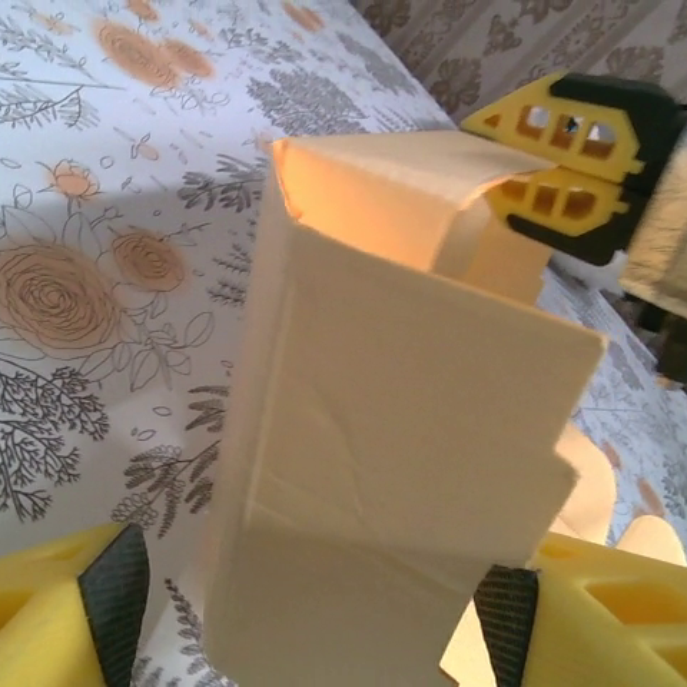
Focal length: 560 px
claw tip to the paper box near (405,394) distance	3.8 centimeters
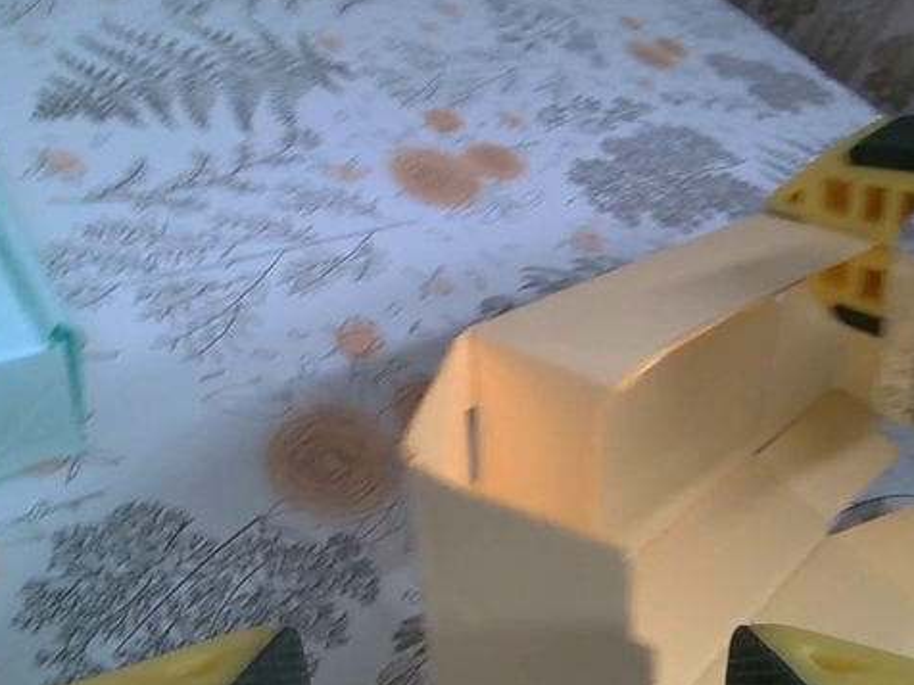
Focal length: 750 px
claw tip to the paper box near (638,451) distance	13.9 centimeters
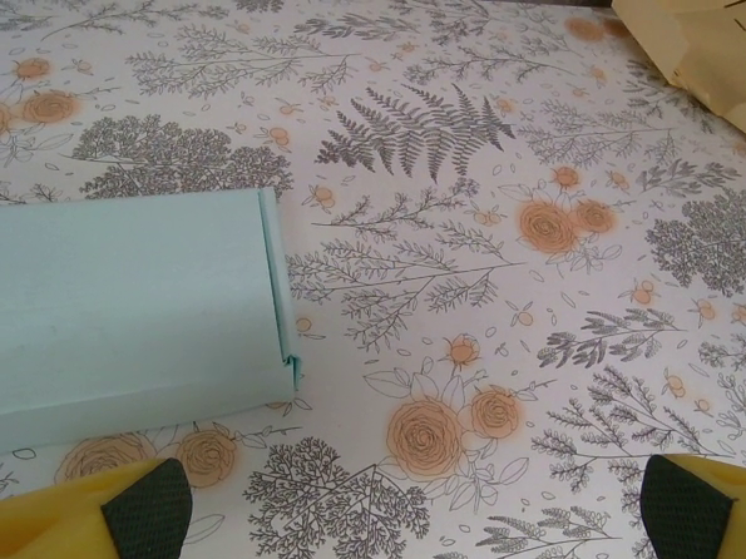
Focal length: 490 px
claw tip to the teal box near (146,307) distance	16.7 centimeters
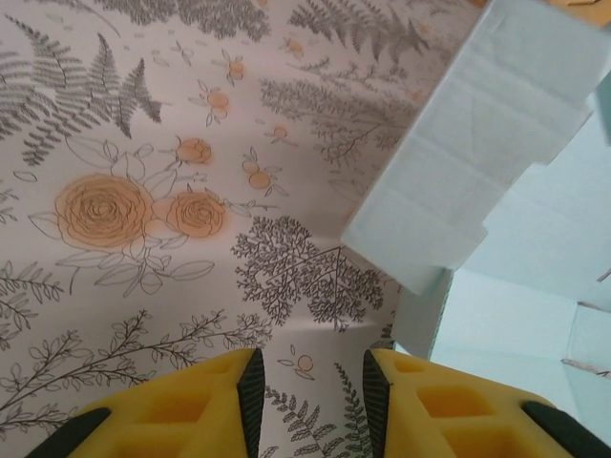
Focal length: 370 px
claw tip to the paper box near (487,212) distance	7.4 centimeters
